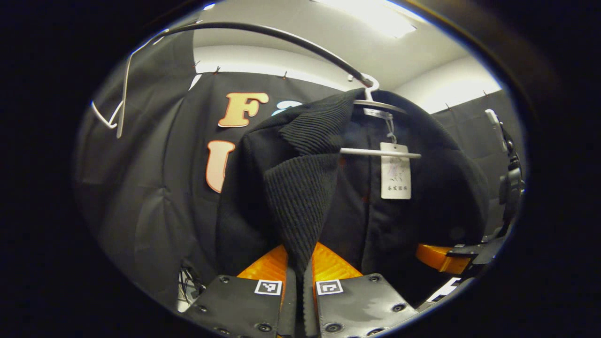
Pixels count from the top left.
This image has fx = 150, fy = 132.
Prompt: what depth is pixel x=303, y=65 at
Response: 133.6 cm from the camera.

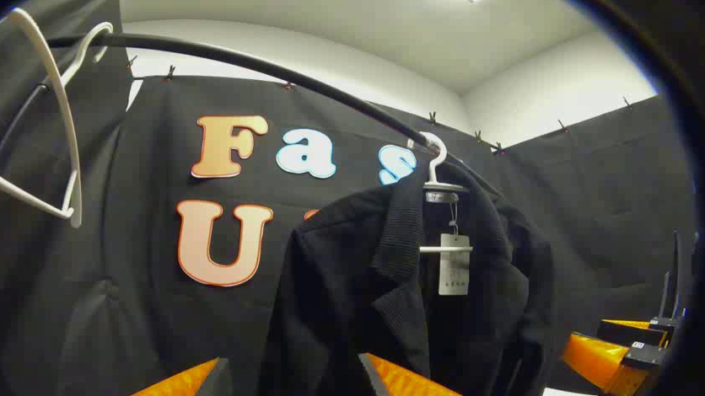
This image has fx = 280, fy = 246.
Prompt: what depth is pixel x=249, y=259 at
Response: 79.9 cm from the camera.

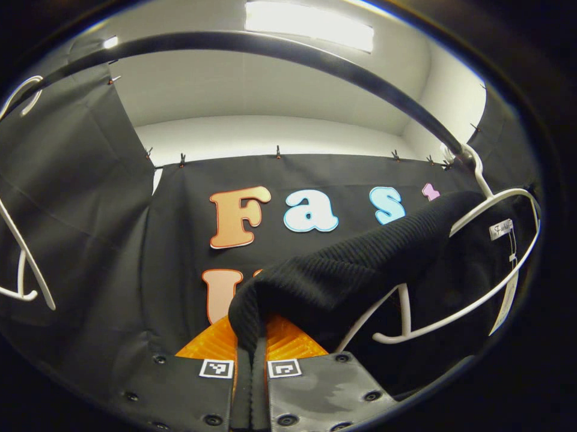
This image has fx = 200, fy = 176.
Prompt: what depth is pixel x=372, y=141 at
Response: 166.2 cm from the camera.

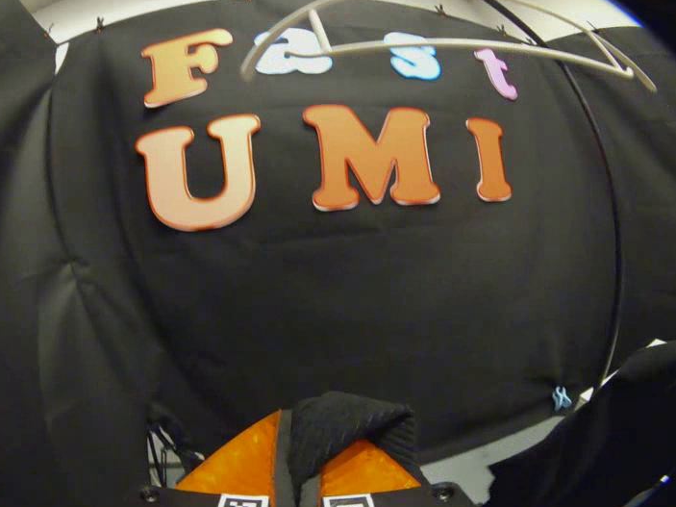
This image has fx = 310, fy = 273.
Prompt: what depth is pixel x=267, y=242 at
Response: 74.1 cm from the camera.

